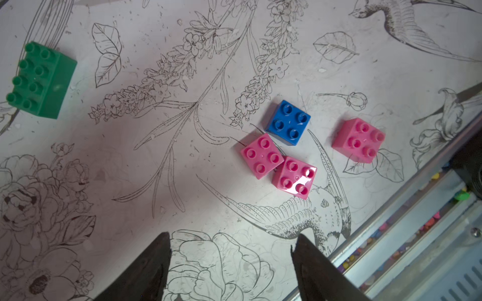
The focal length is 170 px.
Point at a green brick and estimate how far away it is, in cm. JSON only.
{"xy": [41, 82], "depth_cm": 16.3}
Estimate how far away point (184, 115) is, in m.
0.183
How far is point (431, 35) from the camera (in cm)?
18.4
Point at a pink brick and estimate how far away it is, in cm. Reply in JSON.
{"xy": [359, 140], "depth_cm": 16.2}
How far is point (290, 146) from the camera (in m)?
0.183
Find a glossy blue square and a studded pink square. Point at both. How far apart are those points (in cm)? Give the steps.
Glossy blue square: pixel (288, 122), depth ~ 16.6 cm
Studded pink square: pixel (293, 178), depth ~ 17.1 cm
Gap across the image ~ 5.2 cm
Depth gap = 17.1 - 16.6 = 0.5 cm
Straight-line distance = sqrt(gap across the image**2 + depth gap**2) = sqrt(5.2**2 + 0.5**2) = 5.2 cm
